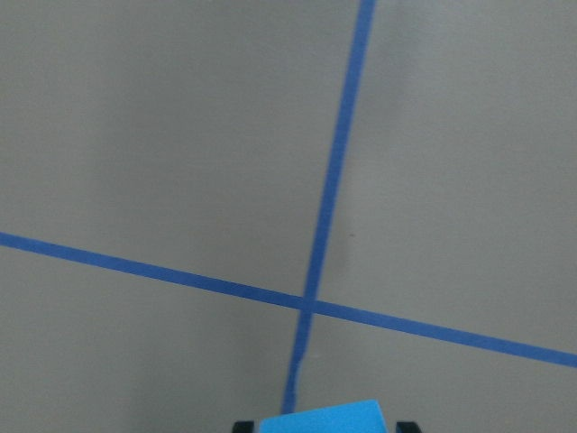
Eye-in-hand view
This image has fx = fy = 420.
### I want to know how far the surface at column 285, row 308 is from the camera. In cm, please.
30.1 centimeters

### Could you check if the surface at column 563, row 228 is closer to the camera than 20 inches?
yes

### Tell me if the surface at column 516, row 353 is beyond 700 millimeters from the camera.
no

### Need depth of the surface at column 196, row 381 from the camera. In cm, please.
31.4 centimeters

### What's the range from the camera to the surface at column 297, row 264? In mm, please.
295 millimeters

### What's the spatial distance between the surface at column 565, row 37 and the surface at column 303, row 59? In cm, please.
16.7 centimeters

